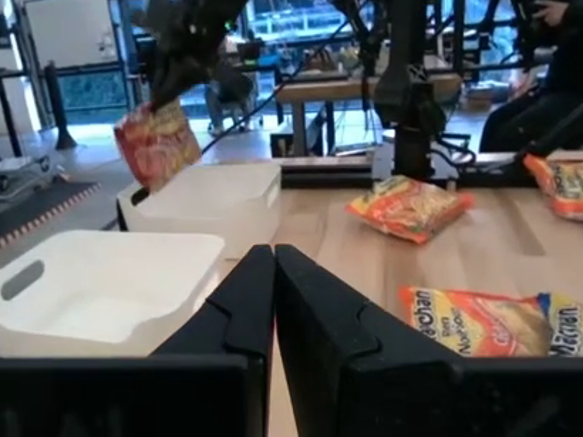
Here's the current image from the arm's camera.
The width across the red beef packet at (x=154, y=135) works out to 93 mm.
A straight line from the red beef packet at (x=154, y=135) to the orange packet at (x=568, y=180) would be 548 mm long.
